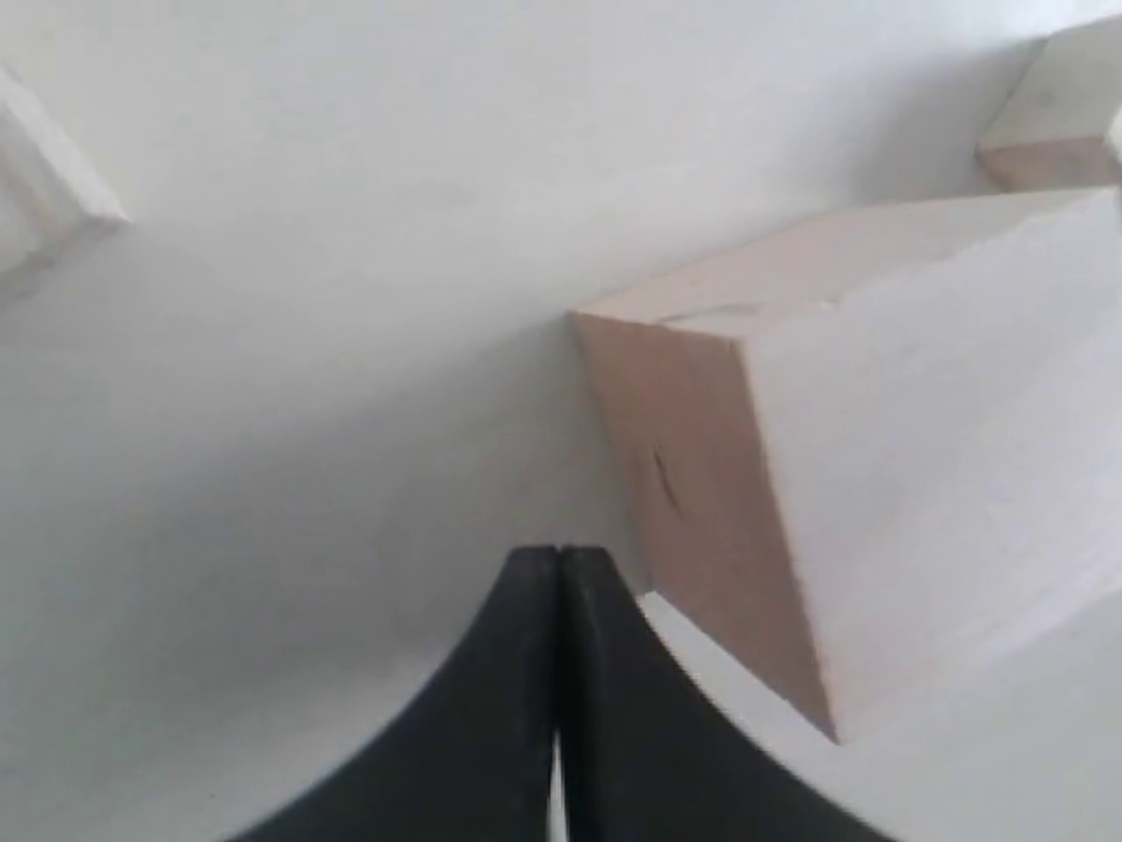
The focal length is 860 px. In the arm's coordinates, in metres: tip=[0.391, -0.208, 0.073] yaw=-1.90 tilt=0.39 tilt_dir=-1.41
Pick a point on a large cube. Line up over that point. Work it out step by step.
Large cube: pixel (863, 407)
Spot straight below the gripper: (434, 453)
Error right in the image ≈ 0.055 m
Error up in the image ≈ 0.023 m
Image right, in the arm's axes = (cos(yaw), sin(yaw)) = (cos(-1.90), sin(-1.90)) = (-0.323, -0.946)
Image up, in the arm's axes = (-sin(yaw), cos(yaw)) = (0.946, -0.323)
Move = error right × image right + error up × image up = 0.055 × (-0.323, -0.946) + 0.023 × (0.946, -0.323) = (0.004, -0.059) m
New position = tip + move = (0.391, -0.208) + (0.004, -0.059) = (0.395, -0.267) m
Length of the move = √(0.004² + (-0.059)²) = 0.059 m
Lined up before moving (within 0.02 m)? 0.059 ≥ 0.02, so no
